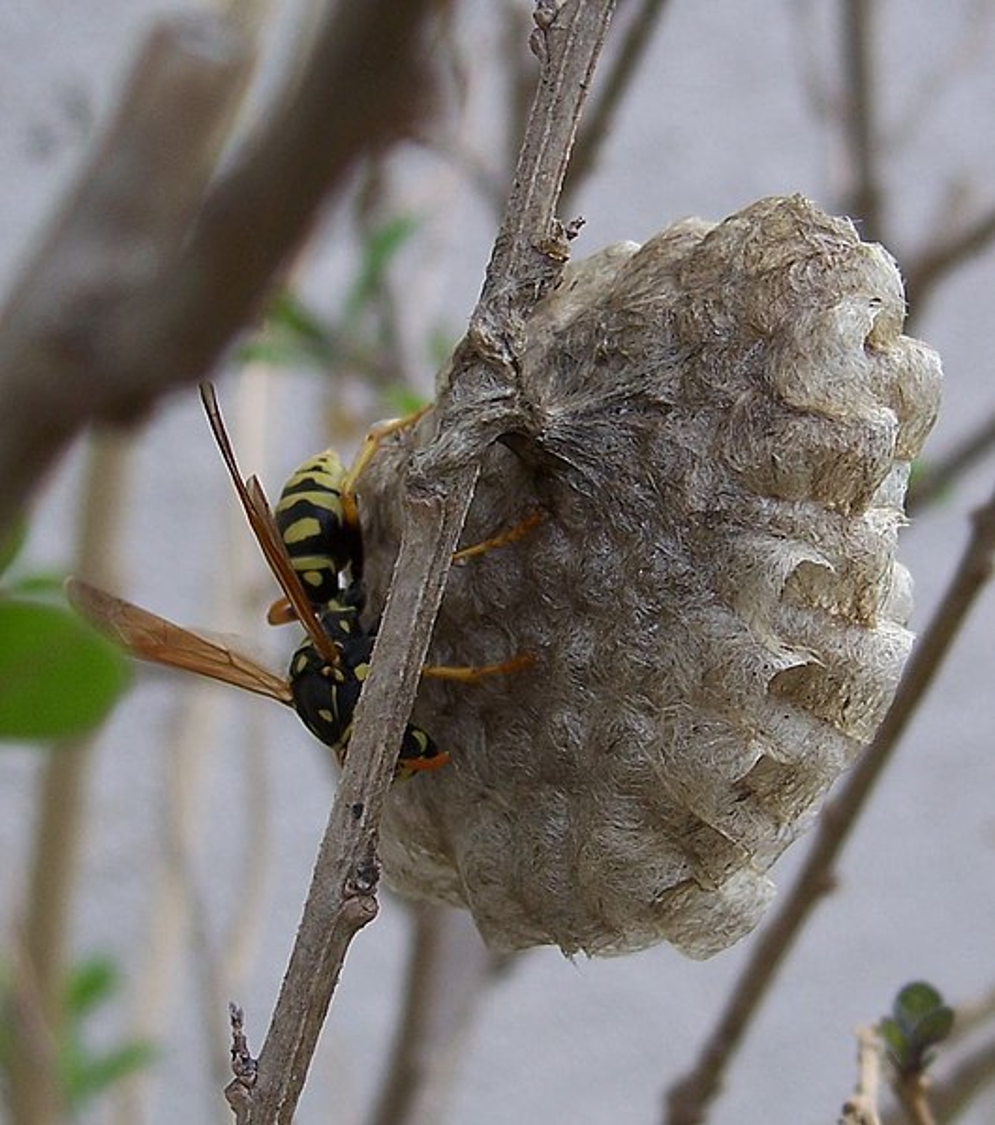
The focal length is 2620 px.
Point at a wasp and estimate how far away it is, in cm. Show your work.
Pixel: (308, 598)
Edge pixels: (72, 579), (447, 755)
Size in pixels = sqrt((447 - 72)^2 + (755 - 579)^2) = 414 px
Real size: about 2.0 cm
Distance from the camera = focal length * real size / size in pixels = 2620 * 2.0 / 414 = 12.7 cm
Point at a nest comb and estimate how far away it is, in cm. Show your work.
Pixel: (667, 586)
Edge pixels: (543, 941), (808, 203)
Size in pixels = sqrt((808 - 543)^2 + (941 - 203)^2) = 784 px
Real size: about 3.3 cm
Distance from the camera = focal length * real size / size in pixels = 2620 * 3.3 / 784 = 11.0 cm
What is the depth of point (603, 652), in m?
0.111
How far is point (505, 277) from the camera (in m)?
0.101
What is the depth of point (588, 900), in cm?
11.3
